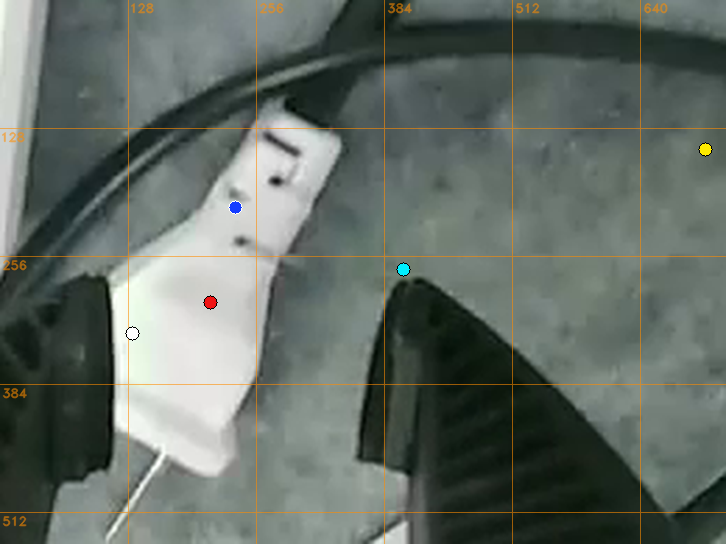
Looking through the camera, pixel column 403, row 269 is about 0.147 metres away.
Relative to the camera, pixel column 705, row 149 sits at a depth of 0.144 metres.
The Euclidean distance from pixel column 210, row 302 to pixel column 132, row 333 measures 0.009 metres.
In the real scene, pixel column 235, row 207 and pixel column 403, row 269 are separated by 0.022 metres, point to point.
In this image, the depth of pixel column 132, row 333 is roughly 0.137 metres.
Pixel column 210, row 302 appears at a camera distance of 0.136 metres.
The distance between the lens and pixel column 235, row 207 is 0.136 metres.
